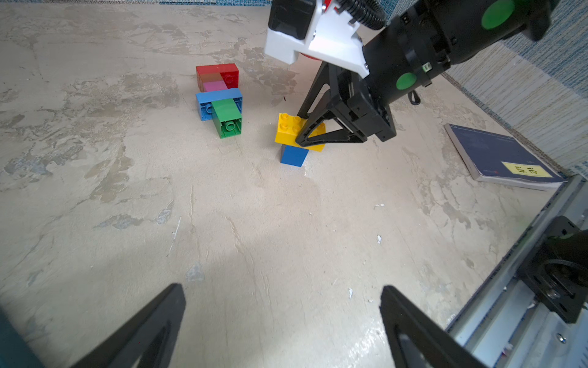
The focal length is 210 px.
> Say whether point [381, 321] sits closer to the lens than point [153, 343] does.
no
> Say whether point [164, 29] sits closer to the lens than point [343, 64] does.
no
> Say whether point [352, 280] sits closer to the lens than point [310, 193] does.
yes
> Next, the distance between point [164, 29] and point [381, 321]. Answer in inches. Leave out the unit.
22.3
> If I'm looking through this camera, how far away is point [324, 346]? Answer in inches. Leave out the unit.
7.7
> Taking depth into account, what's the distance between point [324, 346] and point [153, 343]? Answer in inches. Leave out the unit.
6.9
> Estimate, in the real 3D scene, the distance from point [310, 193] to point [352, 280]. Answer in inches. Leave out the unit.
4.2
